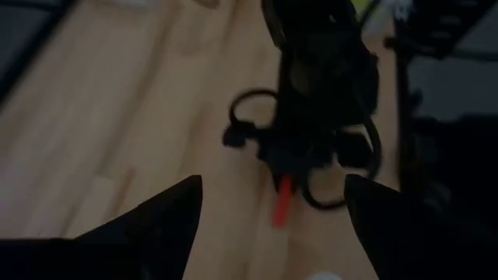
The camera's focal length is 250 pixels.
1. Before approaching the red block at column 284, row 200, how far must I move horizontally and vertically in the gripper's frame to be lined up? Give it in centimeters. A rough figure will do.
4 centimeters to the right, 14 centimeters down
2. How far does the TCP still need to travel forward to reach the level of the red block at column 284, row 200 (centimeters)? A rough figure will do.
around 21 centimeters
